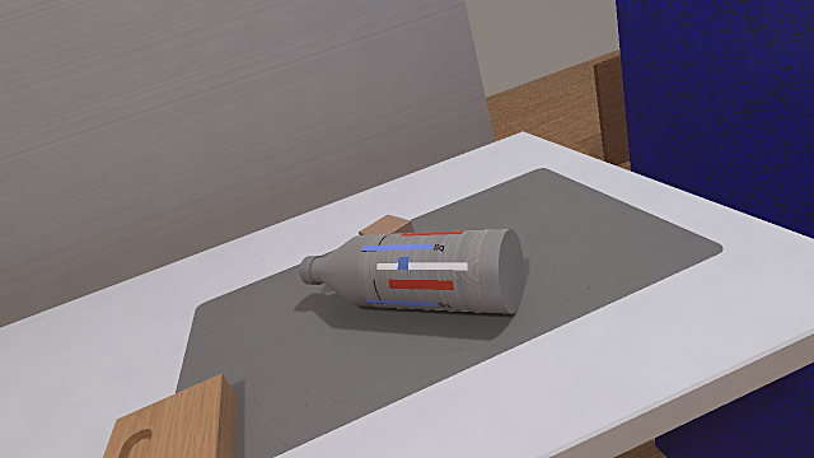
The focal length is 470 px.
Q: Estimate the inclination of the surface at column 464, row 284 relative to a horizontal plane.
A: 73°
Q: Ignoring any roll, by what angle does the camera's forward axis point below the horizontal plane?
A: 25°
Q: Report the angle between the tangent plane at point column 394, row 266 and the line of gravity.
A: 41°
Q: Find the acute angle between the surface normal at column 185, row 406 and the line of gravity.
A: 0°
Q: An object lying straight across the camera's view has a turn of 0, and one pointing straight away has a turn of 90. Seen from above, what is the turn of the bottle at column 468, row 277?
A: 25°
